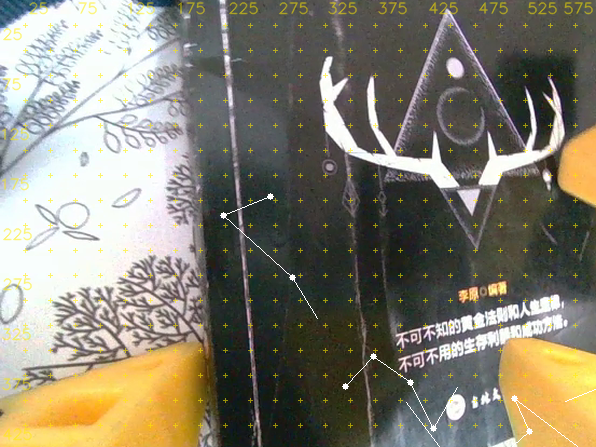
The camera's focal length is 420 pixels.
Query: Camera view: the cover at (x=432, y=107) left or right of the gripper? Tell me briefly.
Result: Relative to the end effector, the cover at (x=432, y=107) falls on the right.
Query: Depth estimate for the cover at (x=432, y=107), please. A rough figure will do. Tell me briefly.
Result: The z-distance from the camera to the cover at (x=432, y=107) is 11 cm.
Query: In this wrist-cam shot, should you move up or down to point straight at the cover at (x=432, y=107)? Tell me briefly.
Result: In image space, the end effector points at the cover at (x=432, y=107) after moving up.
